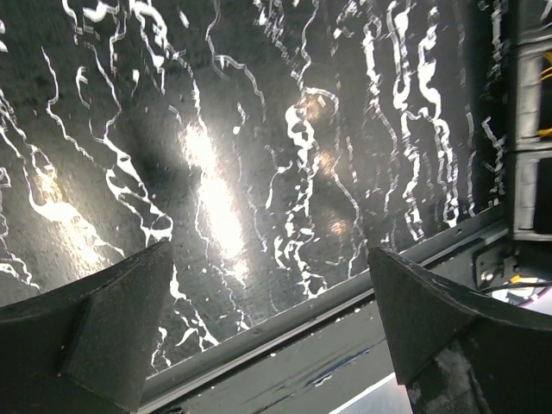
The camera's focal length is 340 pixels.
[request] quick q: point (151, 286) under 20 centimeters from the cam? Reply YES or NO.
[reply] YES.
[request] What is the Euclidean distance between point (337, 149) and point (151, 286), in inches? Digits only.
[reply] 10.5
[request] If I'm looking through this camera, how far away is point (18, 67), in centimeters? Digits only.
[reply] 23.1
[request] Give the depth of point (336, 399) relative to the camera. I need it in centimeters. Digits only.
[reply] 41.5
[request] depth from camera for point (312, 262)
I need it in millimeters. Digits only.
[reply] 364
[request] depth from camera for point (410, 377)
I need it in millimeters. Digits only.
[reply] 107
